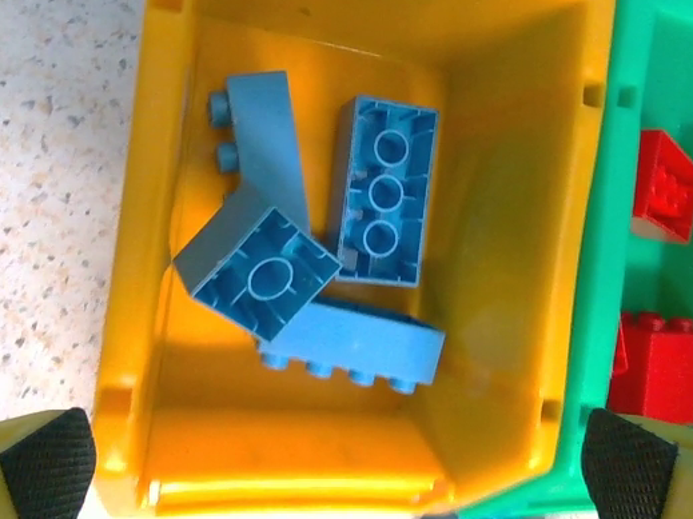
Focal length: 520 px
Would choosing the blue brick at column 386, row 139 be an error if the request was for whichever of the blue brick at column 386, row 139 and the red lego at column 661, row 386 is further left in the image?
no
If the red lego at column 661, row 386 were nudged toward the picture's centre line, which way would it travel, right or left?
left
